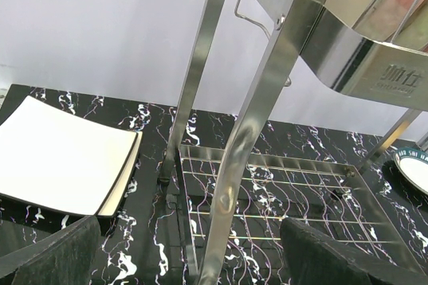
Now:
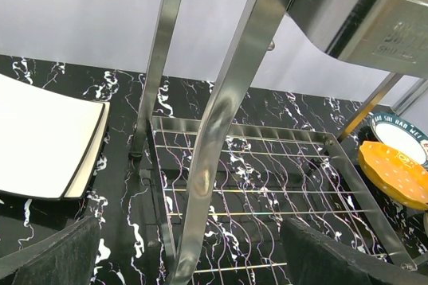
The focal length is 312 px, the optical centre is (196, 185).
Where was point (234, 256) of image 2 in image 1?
[254, 280]
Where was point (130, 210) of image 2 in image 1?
[156, 231]
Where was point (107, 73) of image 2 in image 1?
[140, 106]
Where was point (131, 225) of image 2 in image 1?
[157, 245]
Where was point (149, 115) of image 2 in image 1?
[178, 144]
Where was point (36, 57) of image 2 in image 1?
[79, 91]
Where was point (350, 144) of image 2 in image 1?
[373, 177]
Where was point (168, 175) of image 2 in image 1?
[193, 200]
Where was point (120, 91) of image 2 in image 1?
[152, 122]
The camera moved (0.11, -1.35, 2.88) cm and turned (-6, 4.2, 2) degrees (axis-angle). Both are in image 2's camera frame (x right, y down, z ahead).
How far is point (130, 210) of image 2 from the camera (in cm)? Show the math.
Match in image 1: (156, 231)
Lens distortion: small
Corrected for the turn = (156, 231) rotated by (6, -4.2, -2) degrees = (134, 200)
Disparity in y = 200 - 210 = -10 px
Pixels from centre = 200 - 185 = 15 px
Depth = (focal length · move down - pixels from centre · move ahead) / disparity = (312 · (-1.35) - 15 · 2.88) / (-10) = (-421.2 - 43.2) / (-10) = -464.4 / (-10) = 46.4 cm
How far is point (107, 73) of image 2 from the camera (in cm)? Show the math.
Match in image 1: (140, 106)
Lens distortion: small
Corrected for the turn = (140, 106) rotated by (6, -4.2, -2) degrees = (110, 71)
Disparity in x = 110 - 107 = 3 px, too small to triangulate
Depth ≈ 63.9 cm
